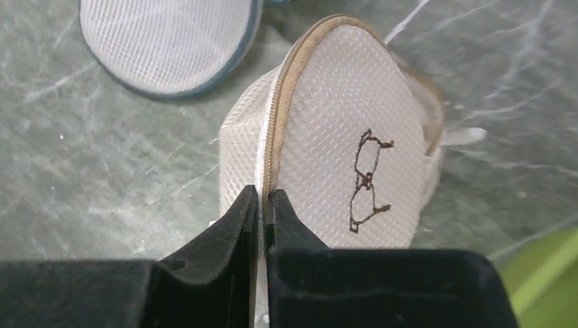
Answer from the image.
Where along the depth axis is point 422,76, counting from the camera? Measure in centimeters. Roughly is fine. 30 centimetres.
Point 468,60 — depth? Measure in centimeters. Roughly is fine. 30 centimetres.
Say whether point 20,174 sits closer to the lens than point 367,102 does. Nope.
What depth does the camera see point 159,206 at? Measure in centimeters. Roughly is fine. 31 centimetres.
